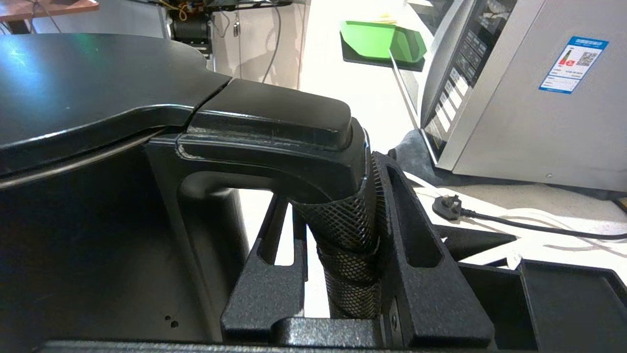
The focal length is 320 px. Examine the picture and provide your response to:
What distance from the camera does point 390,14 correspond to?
3.716 ft

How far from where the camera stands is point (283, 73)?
1.54m

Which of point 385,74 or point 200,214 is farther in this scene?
point 385,74

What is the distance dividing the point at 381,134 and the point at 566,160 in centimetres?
29.0

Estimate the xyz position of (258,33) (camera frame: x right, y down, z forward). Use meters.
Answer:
(-0.246, -0.640, 1.406)

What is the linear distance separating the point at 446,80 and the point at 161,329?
0.50 m

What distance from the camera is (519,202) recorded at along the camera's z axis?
19.13 inches

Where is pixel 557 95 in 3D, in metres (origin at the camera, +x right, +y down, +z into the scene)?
(0.310, -0.103, 0.399)

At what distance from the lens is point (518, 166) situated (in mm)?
477

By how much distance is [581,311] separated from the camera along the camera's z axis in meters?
0.36

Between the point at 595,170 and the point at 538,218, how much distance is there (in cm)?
12.6

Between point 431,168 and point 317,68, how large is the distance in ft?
1.39

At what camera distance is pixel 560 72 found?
37.8 cm

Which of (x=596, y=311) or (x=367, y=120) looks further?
(x=367, y=120)

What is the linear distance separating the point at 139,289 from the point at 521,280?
1.058 feet

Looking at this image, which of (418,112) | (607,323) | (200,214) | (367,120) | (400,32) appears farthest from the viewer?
(400,32)

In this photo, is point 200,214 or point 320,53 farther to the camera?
point 320,53

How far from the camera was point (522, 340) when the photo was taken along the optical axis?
0.28 m

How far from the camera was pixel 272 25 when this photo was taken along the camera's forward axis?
1381mm

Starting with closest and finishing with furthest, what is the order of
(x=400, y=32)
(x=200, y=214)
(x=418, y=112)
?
(x=200, y=214)
(x=418, y=112)
(x=400, y=32)

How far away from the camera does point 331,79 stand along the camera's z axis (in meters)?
0.76

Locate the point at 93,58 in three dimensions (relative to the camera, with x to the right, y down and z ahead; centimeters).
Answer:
(-7.2, -3.9, 10.3)

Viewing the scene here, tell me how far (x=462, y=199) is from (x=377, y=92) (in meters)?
0.35
